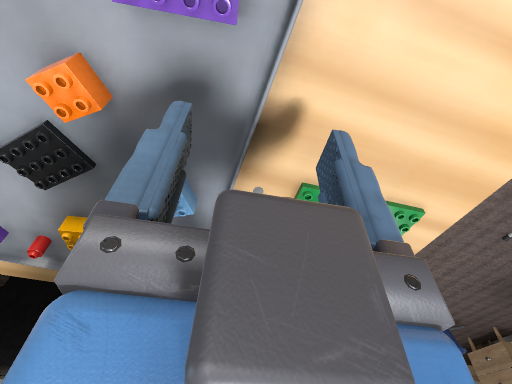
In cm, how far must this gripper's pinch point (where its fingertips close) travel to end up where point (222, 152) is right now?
7.9

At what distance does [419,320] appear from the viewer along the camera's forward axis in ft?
0.222

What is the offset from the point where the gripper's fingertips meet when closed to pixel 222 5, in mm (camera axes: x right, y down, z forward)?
(-19, -64, -16)

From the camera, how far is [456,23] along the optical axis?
0.163 meters

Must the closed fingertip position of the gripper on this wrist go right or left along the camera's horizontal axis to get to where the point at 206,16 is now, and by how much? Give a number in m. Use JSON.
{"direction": "left", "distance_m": 0.028}

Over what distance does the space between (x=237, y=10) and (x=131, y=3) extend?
54 millimetres

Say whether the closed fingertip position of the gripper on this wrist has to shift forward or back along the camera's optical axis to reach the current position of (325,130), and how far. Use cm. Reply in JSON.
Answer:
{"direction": "forward", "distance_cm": 6.0}

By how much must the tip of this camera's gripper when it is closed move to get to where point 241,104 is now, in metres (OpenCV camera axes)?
(-0.012, -0.032, 0.043)

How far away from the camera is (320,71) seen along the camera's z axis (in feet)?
0.605

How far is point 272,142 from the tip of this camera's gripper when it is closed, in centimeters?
7.1

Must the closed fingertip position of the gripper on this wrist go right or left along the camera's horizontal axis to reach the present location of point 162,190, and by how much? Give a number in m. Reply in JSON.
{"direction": "left", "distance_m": 0.034}

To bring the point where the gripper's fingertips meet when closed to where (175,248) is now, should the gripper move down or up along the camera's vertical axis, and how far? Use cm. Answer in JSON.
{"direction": "down", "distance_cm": 4.4}

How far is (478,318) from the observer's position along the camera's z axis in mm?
2515

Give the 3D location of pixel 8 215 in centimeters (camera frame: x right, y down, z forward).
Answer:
(-26.3, 2.5, 29.4)

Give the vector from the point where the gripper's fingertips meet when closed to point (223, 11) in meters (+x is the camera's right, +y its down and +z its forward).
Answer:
(-0.018, -0.062, -0.014)

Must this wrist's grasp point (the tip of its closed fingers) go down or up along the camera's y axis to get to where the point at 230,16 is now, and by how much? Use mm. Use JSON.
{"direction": "up", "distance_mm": 61}

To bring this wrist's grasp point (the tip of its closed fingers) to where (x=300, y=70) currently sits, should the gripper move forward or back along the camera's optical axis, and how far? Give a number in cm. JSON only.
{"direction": "forward", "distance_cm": 2.9}

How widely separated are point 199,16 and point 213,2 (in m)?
0.012

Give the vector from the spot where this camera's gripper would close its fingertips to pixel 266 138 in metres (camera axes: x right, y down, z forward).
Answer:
(0.007, -0.013, 0.067)
